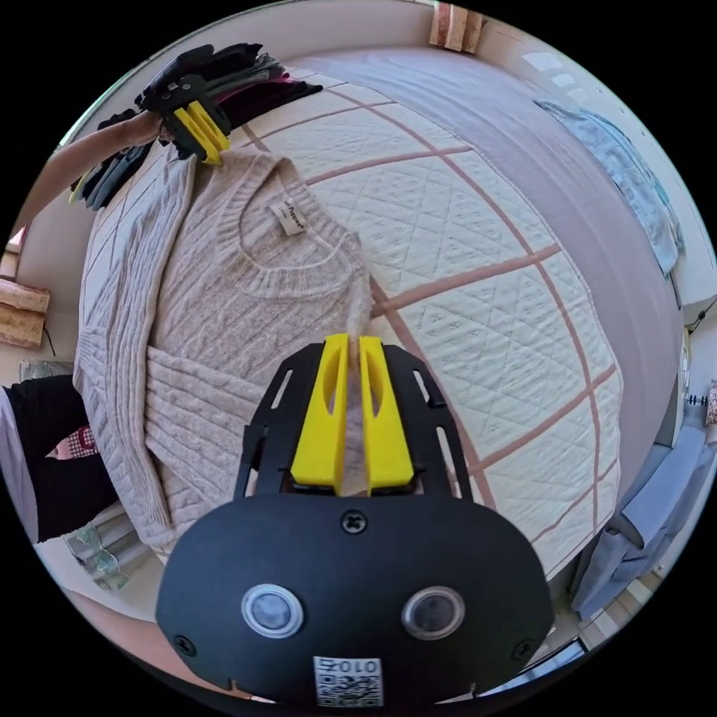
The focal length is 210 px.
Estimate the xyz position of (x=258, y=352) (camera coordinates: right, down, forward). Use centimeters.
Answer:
(-7.9, -1.1, 15.4)

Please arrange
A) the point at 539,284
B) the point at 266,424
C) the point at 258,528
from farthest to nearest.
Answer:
the point at 539,284
the point at 266,424
the point at 258,528

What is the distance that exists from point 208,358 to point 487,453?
259mm

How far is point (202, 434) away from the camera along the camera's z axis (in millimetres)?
151

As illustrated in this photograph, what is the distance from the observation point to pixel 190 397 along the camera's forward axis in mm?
152

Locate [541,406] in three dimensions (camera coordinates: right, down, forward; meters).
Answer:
(0.172, 0.038, 0.150)

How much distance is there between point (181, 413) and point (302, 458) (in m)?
0.170

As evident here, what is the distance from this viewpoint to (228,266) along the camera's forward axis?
15.5 centimetres

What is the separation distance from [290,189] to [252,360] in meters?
0.176

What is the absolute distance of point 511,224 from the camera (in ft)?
0.495

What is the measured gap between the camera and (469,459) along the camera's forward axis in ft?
0.508

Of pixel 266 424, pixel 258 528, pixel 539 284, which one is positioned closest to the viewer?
pixel 258 528

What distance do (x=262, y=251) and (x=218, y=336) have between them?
83 mm

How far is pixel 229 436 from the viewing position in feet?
0.492

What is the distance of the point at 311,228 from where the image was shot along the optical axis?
0.514 feet

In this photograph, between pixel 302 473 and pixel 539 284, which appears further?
pixel 539 284

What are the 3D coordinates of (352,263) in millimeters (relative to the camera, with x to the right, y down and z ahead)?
(-4, -78, 148)

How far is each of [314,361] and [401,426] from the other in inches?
2.01

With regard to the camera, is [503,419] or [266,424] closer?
[266,424]

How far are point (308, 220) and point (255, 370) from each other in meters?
0.137

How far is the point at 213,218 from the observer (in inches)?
6.10

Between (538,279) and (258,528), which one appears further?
(538,279)

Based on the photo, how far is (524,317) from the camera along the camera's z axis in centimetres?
15.2
